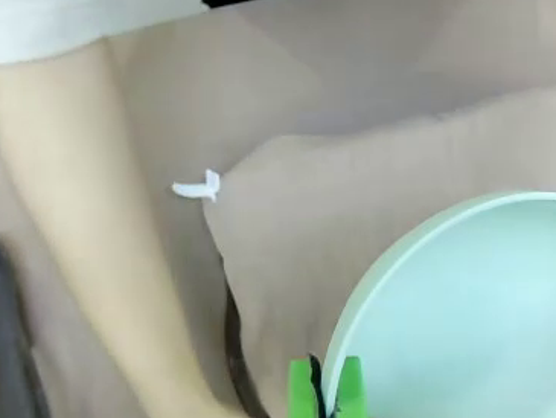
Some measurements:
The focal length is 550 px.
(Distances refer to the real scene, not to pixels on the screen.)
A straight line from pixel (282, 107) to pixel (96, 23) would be 21.0 cm long.
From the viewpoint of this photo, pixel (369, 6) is 48.2 cm away.
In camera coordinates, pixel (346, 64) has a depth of 47.2 cm.
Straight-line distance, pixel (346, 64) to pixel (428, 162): 11.6 cm.
